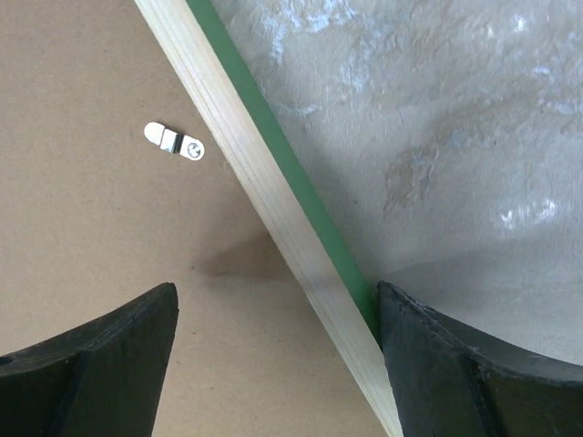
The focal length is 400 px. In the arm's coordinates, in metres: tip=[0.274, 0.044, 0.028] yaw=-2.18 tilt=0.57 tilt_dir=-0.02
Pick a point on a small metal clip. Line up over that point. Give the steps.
Small metal clip: pixel (177, 143)
Spot straight below the gripper: (283, 272)
Error right in the image ≈ -0.043 m
Error up in the image ≈ 0.051 m
Image right, in the arm's axes = (cos(yaw), sin(yaw)) = (cos(-2.18), sin(-2.18)) = (-0.572, -0.820)
Image up, in the arm's axes = (-sin(yaw), cos(yaw)) = (0.820, -0.572)
Move = error right · image right + error up · image up = -0.043 · (-0.572, -0.820) + 0.051 · (0.820, -0.572) = (0.066, 0.006) m
Goal = tip + move = (0.274, 0.044) + (0.066, 0.006) = (0.340, 0.050) m
Length of the move = √(0.066² + 0.006²) = 0.066 m
Lined up to begin with (within 0.02 m)? 0.066 ≥ 0.02, so no
